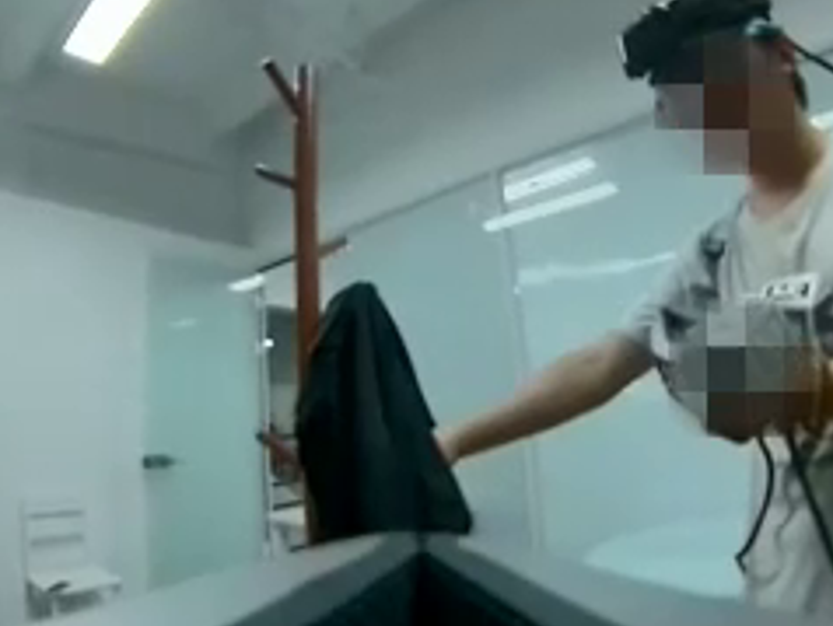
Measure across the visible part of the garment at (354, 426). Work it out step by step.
True size ≈ 16.2 cm
Opposite edges: (296, 446), (426, 403)
Size in the image = √((426 − 296)² + (446 − 403)²) = 137 px
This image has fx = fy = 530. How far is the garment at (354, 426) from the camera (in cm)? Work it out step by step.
Distance from the camera = focal length × true size ÷ size in the image = 530 × 16.2 ÷ 137 = 62.7 cm
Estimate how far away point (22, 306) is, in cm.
263.2
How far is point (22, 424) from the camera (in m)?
2.508
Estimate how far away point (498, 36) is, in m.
2.780
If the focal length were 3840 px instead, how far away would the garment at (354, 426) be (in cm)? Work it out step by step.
Distance from the camera = focal length × true size ÷ size in the image = 3840 × 16.2 ÷ 137 = 454.1 cm
